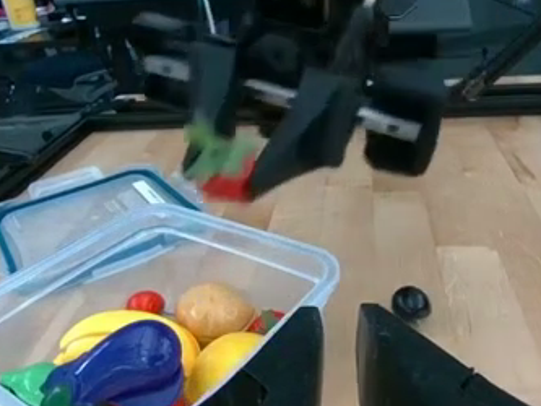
<question>How far does the hand have to reach forward to get level with the tan potato at [213, 309]? No need to be exact. Don't use digits.</question>
<answer>Nineteen centimetres</answer>
<question>Relative to the hand, does the tan potato at [213, 309] fall on the left or right?</question>
<answer>Left</answer>
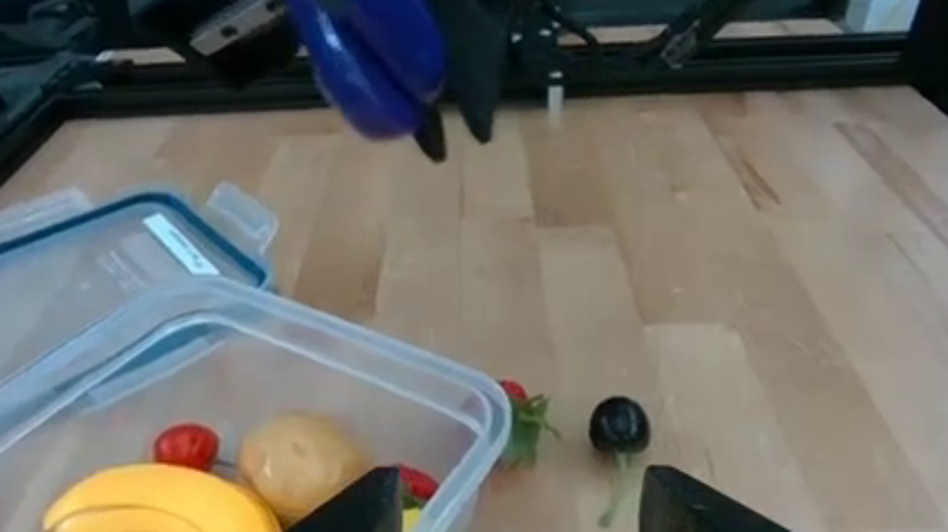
<question>How far does the hand have to reach forward to get level with the banana at [148, 510]? No need to be exact. Don't use digits.</question>
<answer>Thirteen centimetres</answer>
<question>Relative to the hand, does the strawberry at [531, 403] fall on the left or right?</question>
<answer>Right</answer>
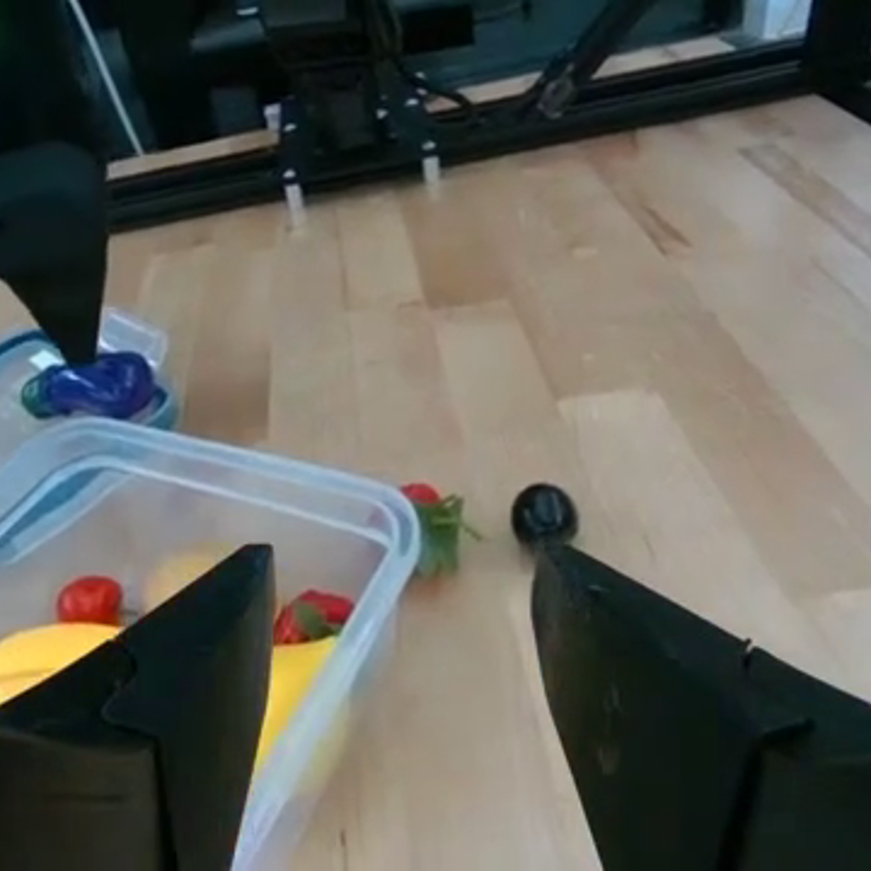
<question>How far does the hand have to reach forward to get level with the tupperware at [114, 497]? No need to be exact. Don't use digits.</question>
<answer>Twenty-four centimetres</answer>
<question>Relative to the hand, does the small red tomato at [93, 593] fall on the left or right?</question>
<answer>Left</answer>
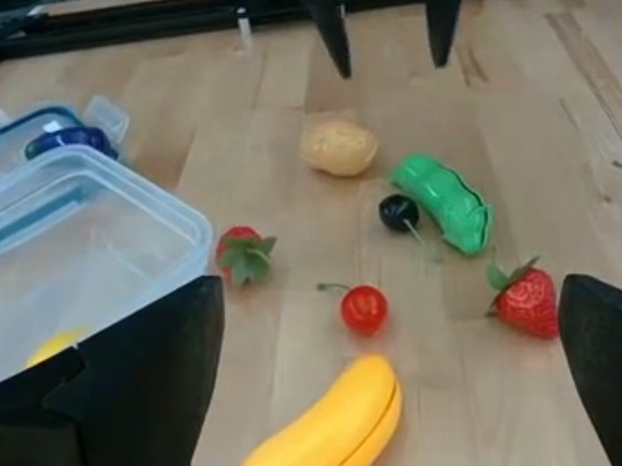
<question>How far does the hand have to reach forward to get level with the banana at [311, 461]? No need to be exact. Don't use digits.</question>
<answer>Nine centimetres</answer>
<question>Relative to the hand, does the green vegetable at [423, 178] fall on the left or right?</question>
<answer>Right</answer>
